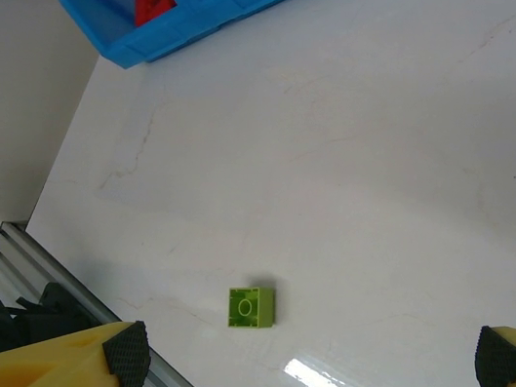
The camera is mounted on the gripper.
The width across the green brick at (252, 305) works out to 3.7 centimetres.
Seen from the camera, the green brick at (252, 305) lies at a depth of 30.7 centimetres.
